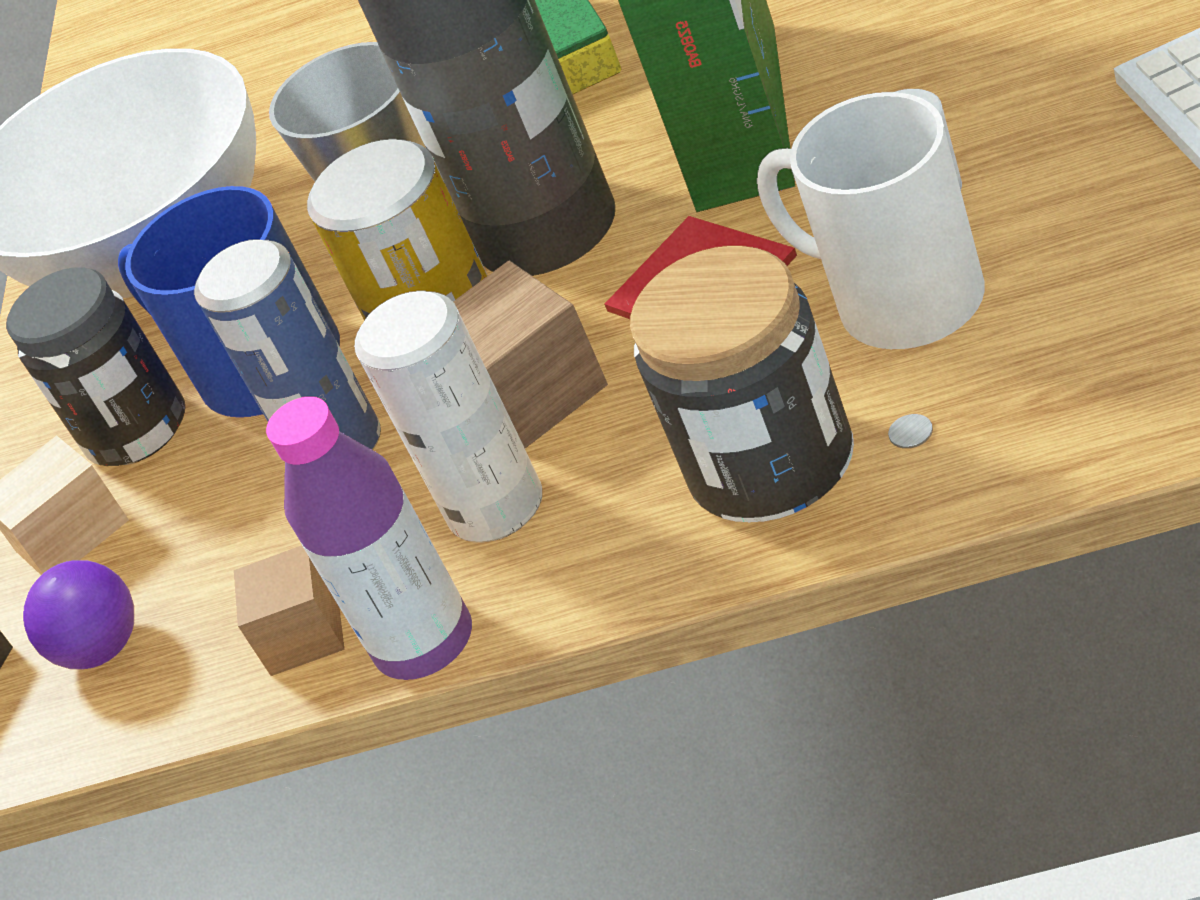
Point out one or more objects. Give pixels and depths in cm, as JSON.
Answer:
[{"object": "mug", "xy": [888, 229], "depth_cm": 109.6}]

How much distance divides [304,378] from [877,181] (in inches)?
12.45

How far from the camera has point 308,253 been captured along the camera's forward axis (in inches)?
54.18

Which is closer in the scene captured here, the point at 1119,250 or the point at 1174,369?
the point at 1174,369

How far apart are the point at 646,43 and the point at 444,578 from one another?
321mm

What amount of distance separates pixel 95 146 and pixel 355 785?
2.349 feet

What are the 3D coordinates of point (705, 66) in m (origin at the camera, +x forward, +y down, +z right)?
(1.214, -0.208, 0.057)

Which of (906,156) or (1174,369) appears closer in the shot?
(1174,369)

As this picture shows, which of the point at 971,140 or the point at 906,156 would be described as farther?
the point at 971,140

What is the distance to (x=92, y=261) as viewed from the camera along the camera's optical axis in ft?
4.32

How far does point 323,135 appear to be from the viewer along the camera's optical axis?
1.29 m

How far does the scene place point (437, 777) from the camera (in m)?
1.95

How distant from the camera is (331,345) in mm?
1182

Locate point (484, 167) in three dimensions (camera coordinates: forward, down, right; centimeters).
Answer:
(123.6, -15.6, -6.4)

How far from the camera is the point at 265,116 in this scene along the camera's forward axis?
1502mm

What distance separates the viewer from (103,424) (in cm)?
125.6

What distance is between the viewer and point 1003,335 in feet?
3.73

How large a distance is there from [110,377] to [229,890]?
814mm
